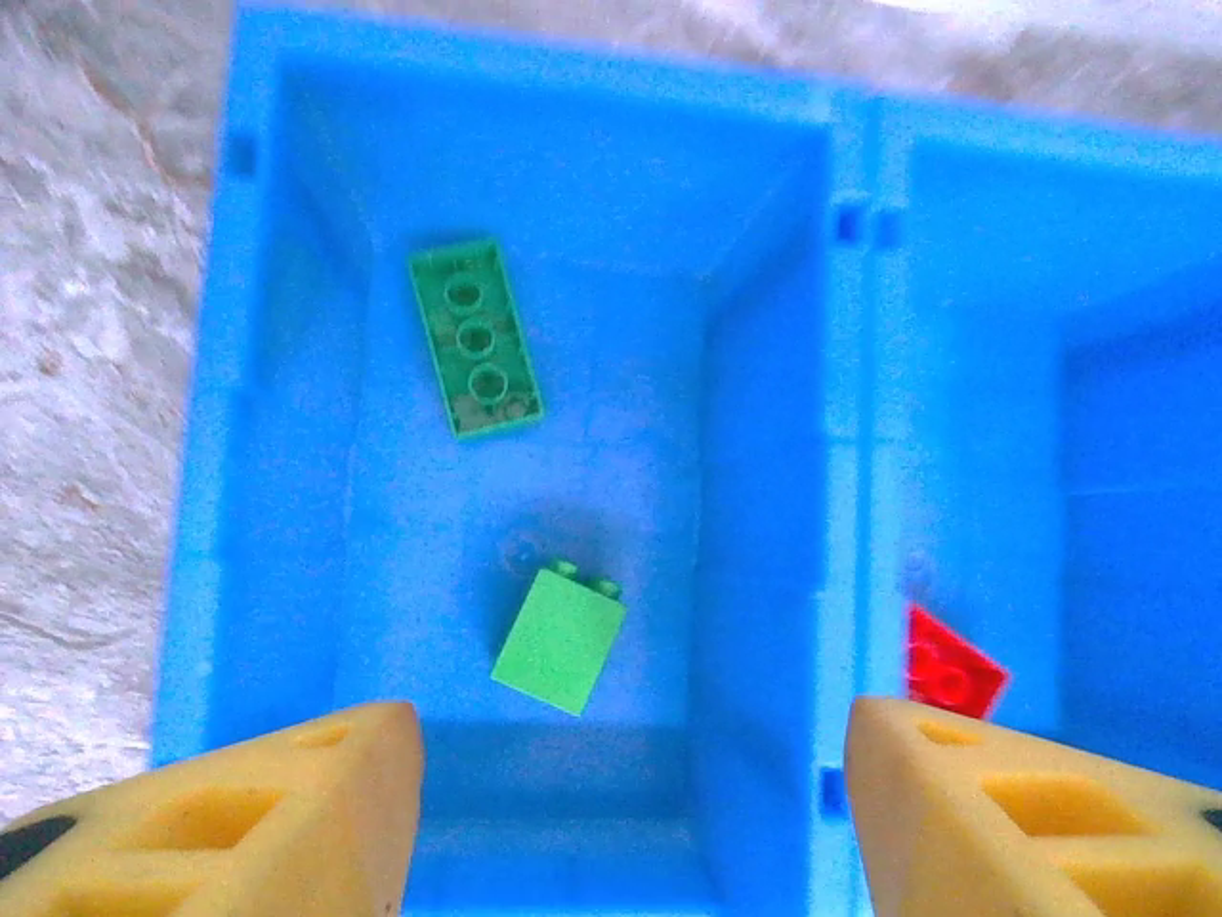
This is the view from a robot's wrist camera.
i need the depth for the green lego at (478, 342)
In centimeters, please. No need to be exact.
26 centimeters from the camera.

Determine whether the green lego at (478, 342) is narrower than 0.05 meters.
yes

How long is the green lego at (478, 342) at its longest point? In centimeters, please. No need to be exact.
I'd guess 6 centimeters.

